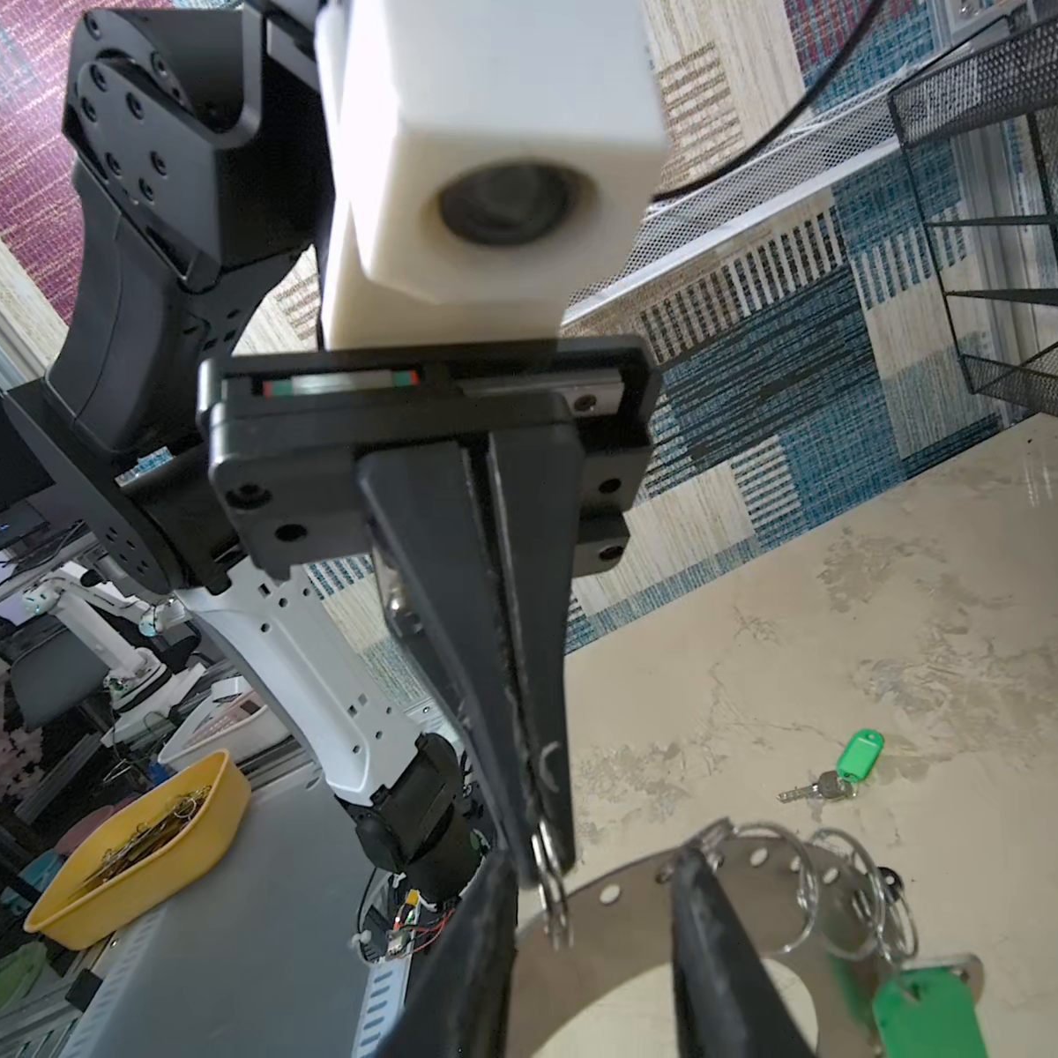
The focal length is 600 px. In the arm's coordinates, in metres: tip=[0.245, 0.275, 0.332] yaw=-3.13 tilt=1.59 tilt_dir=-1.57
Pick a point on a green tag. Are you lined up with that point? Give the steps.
Green tag: pixel (865, 747)
Spot straight below the gripper: below the image
Error right in the image ≈ 0.084 m
Error up in the image ≈ 0.279 m
Image right, in the arm's axes = (cos(yaw), sin(yaw)) = (cos(-3.13), sin(-3.13)) = (-1.000, -0.012)
Image up, in the arm's axes = (-sin(yaw), cos(yaw)) = (0.012, -1.000)
Move = error right × image right + error up × image up = 0.084 × (-1.000, -0.012) + 0.279 × (0.012, -1.000) = (-0.081, -0.280) m
Goal = tip + move = (0.245, 0.275) + (-0.081, -0.280) = (0.164, -0.005) m
Distance to move = √((-0.081)² + (-0.280)²) = 0.291 m
Lined up (within 0.02 m)? 0.291 ≥ 0.02, so no
